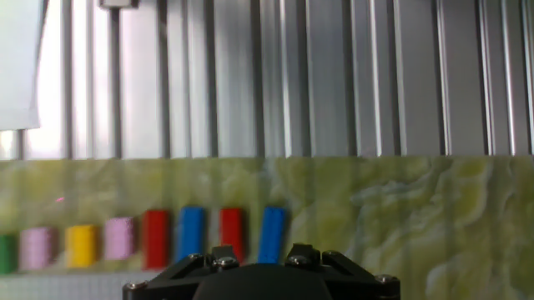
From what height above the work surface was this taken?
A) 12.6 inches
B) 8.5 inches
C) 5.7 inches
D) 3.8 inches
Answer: A
